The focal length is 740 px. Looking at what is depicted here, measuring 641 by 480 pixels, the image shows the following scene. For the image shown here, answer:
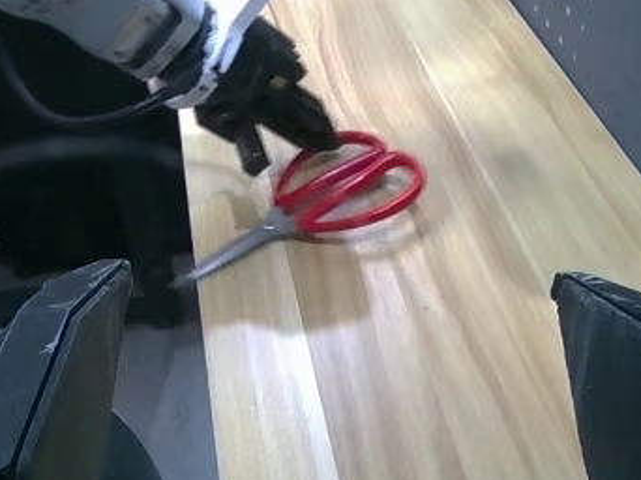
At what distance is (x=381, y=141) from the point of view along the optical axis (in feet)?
1.57

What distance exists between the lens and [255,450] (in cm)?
35.0

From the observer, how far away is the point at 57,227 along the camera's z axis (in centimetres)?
110.6

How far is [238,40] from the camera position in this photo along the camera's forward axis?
1.270 ft

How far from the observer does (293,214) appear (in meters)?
0.45

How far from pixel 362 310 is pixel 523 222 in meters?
0.12

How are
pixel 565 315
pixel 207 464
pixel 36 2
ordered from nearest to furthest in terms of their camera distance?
pixel 565 315
pixel 36 2
pixel 207 464

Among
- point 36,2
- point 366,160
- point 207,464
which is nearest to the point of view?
point 36,2

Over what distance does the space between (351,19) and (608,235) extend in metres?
0.29

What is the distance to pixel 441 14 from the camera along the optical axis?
2.064 feet

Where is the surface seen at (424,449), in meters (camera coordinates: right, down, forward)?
(0.049, 0.099, 0.352)

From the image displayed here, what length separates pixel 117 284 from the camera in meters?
0.11

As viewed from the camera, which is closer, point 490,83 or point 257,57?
point 257,57

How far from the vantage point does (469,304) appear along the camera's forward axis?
1.351 ft

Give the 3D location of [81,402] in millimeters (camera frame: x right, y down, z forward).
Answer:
(-32, 21, 96)

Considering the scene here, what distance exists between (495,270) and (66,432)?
364mm

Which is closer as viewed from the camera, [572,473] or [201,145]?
[572,473]

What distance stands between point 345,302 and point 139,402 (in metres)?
0.72

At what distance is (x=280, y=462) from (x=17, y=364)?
0.897 feet

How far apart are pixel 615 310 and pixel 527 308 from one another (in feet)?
1.02

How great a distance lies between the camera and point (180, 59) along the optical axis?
1.257 feet

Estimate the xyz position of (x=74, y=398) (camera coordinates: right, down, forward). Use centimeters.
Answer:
(-3.1, 2.0, 9.2)

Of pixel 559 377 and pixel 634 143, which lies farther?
pixel 634 143
